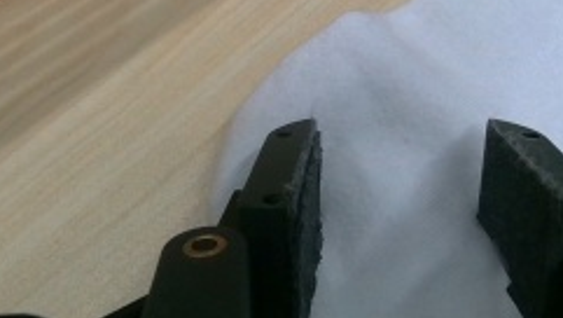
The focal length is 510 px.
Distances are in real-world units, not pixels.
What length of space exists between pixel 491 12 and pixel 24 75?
119mm

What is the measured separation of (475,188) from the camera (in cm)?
9.5

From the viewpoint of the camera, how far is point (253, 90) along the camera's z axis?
0.415ft

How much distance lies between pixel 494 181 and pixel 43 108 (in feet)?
0.353

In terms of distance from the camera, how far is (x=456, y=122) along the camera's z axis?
0.100 metres

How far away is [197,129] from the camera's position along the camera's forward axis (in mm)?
126

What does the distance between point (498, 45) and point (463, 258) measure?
0.053 m

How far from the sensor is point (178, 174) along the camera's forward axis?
4.81 inches

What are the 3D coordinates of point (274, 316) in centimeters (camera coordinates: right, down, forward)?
(-0.1, 2.2, 7.5)

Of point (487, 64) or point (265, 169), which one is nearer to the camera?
point (265, 169)

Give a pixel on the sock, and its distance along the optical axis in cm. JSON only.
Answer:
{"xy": [515, 50], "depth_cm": 11.1}

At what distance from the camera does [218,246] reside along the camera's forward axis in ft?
0.230

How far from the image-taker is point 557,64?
10.7cm

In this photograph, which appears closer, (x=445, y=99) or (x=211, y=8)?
(x=445, y=99)

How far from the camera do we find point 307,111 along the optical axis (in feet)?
0.347

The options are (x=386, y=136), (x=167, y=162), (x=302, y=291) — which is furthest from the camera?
(x=167, y=162)

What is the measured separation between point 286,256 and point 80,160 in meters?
0.073

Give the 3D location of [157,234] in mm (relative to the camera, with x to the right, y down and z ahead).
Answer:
(-26, 16, 117)
